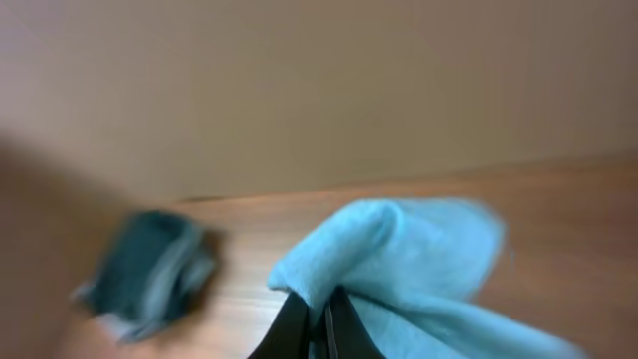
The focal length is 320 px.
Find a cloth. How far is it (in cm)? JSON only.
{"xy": [156, 269], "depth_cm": 63.1}
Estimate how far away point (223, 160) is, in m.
0.640
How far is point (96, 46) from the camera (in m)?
0.437
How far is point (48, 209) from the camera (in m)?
0.930
